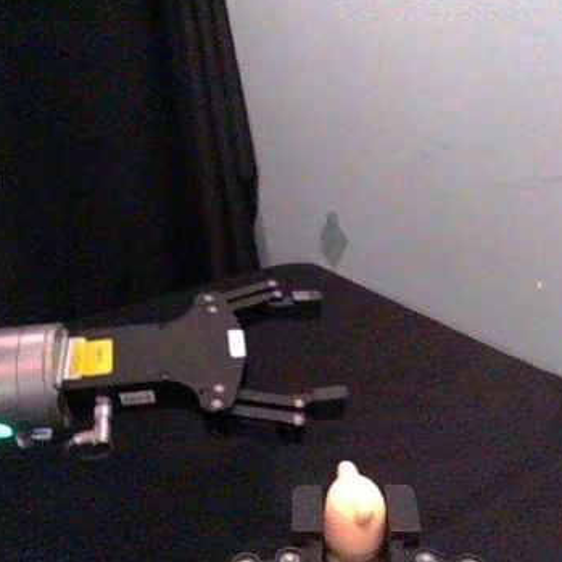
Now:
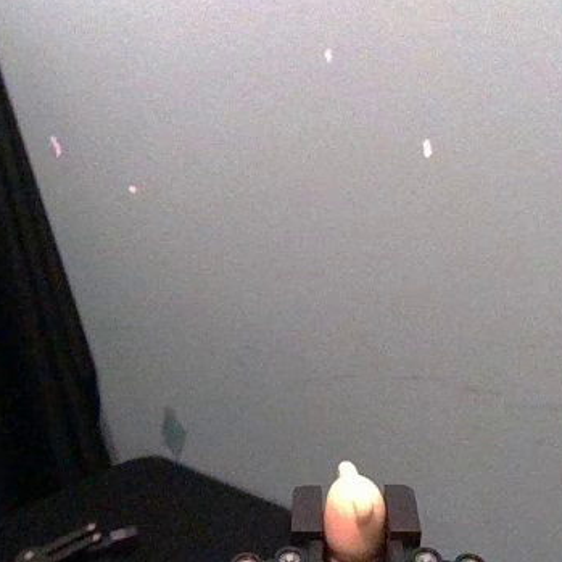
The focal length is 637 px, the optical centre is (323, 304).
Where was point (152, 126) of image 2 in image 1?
out of view
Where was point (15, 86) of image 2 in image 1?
out of view
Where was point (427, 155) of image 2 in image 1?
out of view
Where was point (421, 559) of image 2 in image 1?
on the gripper
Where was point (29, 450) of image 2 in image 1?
[186, 241]
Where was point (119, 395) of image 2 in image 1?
[279, 195]
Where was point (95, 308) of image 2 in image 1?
[264, 98]
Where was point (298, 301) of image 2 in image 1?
[517, 81]
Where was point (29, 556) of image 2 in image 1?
[208, 299]
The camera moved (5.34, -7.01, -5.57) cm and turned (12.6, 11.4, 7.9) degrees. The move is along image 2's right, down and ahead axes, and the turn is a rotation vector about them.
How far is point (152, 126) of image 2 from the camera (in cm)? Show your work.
Match in image 1: out of view, so can't triangulate
Depth ≈ 68.5 cm
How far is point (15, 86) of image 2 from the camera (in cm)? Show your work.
Match in image 1: out of view, so can't triangulate
Depth ≈ 90.3 cm
